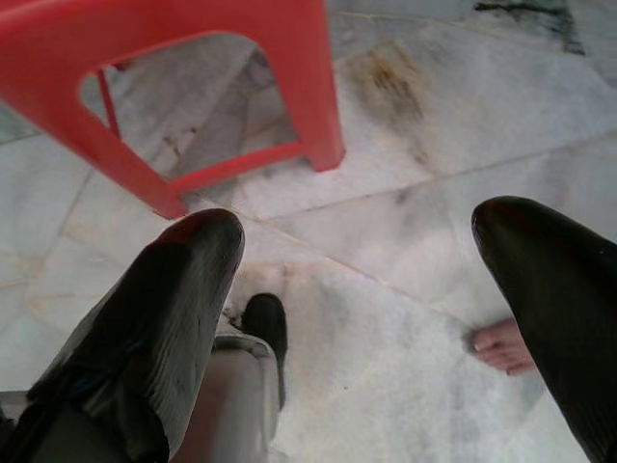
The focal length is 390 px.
[request] Would you say the spot at pixel x=291, y=108 sits under 40 inches away from the camera?
[reply] yes
[request] Say the depth of the red stool seen at x=184, y=87. Give it in inches.
[reply] The depth is 27.1 inches.
[request] How far off is the spot at pixel x=351, y=99 from the red stool seen at x=184, y=87 in inches?
[reply] approx 11.6 inches
[request] Measure the straight-line distance from the spot at pixel x=250, y=284 to the spot at pixel x=330, y=367. Give it in inches.
[reply] ~7.3 inches
[request] Measure the straight-line distance from the spot at pixel x=438, y=284 to the spot at pixel x=392, y=107. Give it in inches.
[reply] About 12.1 inches, straight-line.
[request] Estimate the camera's range to the spot at pixel x=250, y=284. Give it in inches.
[reply] Estimated at 25.5 inches.
[request] What distance is there between the spot at pixel x=291, y=108 and the spot at pixel x=534, y=122 in inches?
[reply] Looks like 18.6 inches.
